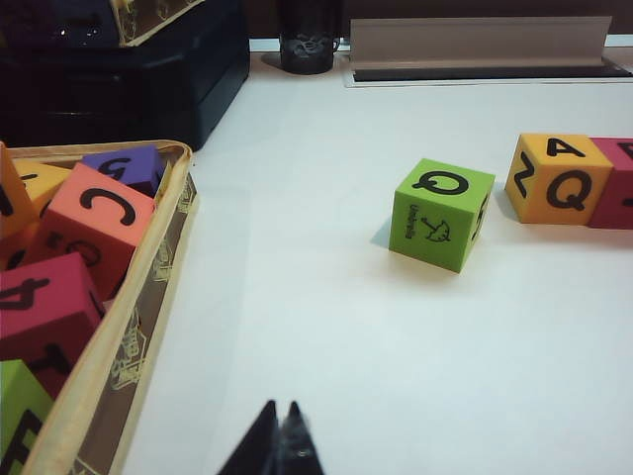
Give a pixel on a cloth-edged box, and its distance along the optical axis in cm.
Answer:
[147,287], 24.6 cm

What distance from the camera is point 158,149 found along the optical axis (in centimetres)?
34.0

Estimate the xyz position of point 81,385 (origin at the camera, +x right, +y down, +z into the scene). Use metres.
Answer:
(-0.096, 0.058, 0.179)

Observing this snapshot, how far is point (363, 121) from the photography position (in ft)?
1.61

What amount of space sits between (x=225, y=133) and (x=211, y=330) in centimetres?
26.8

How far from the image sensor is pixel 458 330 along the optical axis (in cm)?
26.2

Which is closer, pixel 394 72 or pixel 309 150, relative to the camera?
pixel 309 150

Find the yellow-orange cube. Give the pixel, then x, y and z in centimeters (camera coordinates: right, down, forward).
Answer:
[560,178], at (16.6, -4.2, 31.8)

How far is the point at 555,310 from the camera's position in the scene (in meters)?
0.27

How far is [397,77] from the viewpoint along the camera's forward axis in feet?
1.97

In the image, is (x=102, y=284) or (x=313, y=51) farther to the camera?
(x=313, y=51)

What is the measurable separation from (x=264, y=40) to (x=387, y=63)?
204 millimetres

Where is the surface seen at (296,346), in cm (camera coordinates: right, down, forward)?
(-1.6, 6.1, 25.3)

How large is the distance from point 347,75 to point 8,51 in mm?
380

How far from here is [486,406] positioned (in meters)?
0.22

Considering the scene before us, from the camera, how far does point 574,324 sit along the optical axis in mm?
264

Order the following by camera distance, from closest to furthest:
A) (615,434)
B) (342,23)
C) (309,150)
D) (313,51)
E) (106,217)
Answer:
1. (615,434)
2. (106,217)
3. (309,150)
4. (313,51)
5. (342,23)

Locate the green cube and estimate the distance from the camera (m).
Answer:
(440, 214), 0.279 m

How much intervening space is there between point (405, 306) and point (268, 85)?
40.7cm

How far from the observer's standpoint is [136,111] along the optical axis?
0.39m
